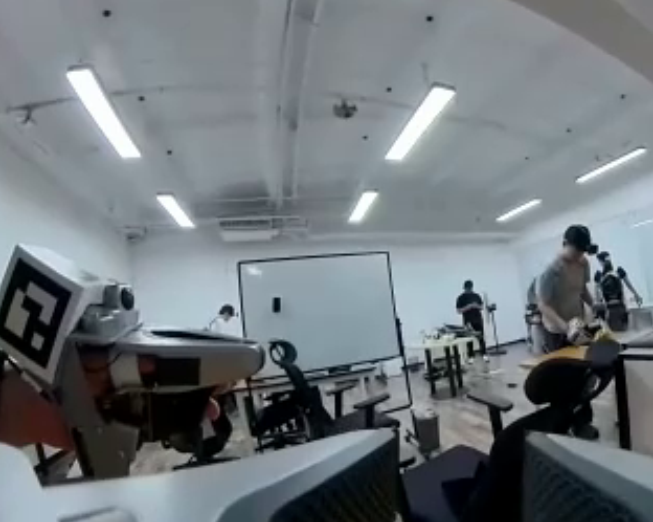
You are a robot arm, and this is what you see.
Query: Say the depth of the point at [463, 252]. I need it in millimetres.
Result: Approximately 5854mm.
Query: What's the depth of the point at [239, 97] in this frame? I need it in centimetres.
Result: About 338.8cm from the camera.
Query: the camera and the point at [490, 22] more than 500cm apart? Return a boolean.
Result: false
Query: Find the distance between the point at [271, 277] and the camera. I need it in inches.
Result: The point at [271, 277] sits about 102.6in away.
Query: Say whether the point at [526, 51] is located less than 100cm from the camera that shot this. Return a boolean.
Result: false
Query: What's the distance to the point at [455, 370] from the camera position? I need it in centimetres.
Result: 391.3cm or so.
